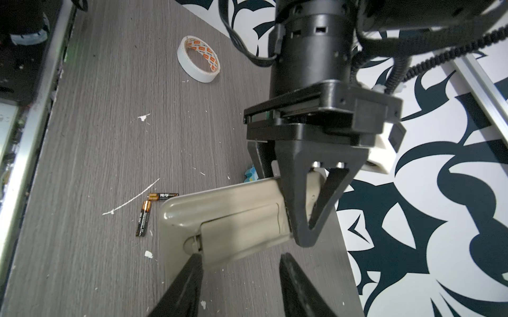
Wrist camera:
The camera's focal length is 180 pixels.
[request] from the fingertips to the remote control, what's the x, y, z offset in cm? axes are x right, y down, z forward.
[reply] (-2.9, -2.3, 1.3)
